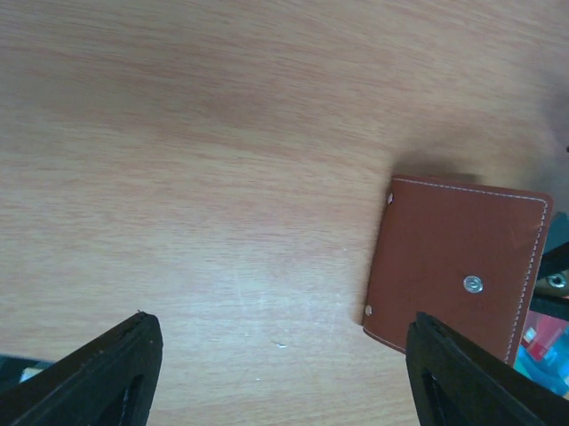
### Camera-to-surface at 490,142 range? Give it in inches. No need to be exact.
9 inches

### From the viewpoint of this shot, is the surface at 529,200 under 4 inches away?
no

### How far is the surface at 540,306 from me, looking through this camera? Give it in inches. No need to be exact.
9 inches

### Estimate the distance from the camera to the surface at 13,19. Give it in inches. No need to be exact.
6 inches

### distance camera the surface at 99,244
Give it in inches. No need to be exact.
7 inches

